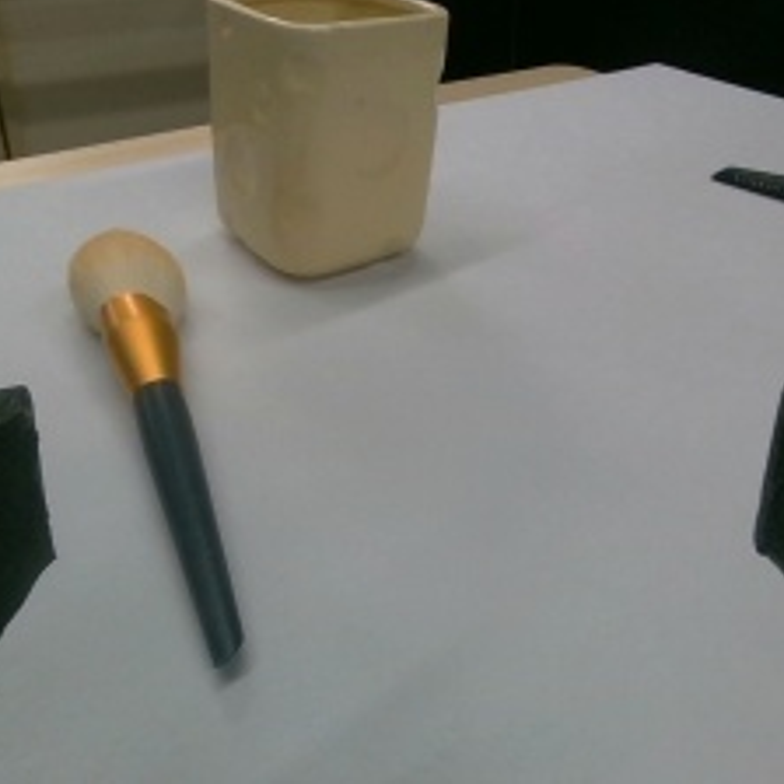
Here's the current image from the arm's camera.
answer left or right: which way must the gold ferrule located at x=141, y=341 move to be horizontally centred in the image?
right
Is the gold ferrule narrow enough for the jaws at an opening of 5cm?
yes
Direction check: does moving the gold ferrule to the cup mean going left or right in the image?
right
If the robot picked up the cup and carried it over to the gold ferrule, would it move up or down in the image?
down
